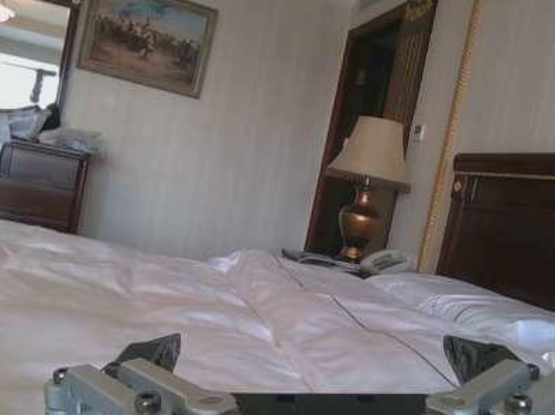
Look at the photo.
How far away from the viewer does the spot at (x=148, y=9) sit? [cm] roughly 366.4 cm
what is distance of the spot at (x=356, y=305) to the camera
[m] roughly 1.213 m
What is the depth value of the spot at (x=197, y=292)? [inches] roughly 53.0 in
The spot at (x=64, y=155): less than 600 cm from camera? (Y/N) Y
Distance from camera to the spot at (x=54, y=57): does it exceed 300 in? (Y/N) N
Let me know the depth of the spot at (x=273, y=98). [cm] roughly 397.1 cm
